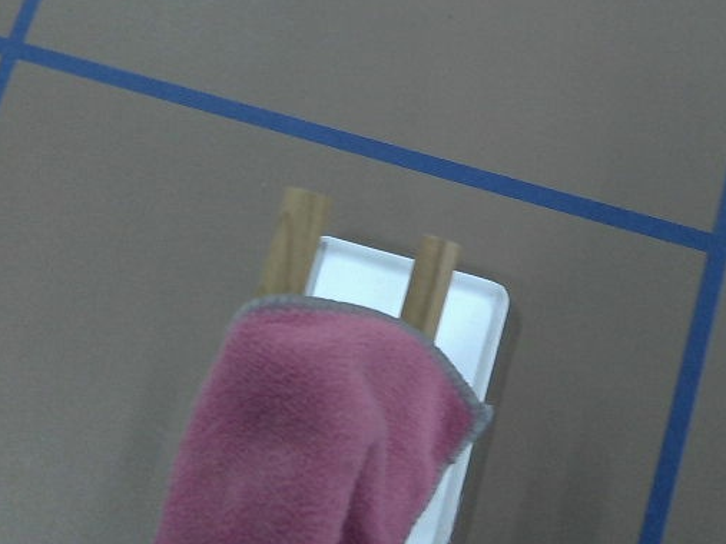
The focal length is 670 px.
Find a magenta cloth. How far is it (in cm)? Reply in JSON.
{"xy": [331, 420], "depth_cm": 18.2}
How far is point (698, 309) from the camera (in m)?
0.327
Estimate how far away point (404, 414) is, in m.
0.224
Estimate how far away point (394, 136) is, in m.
0.353
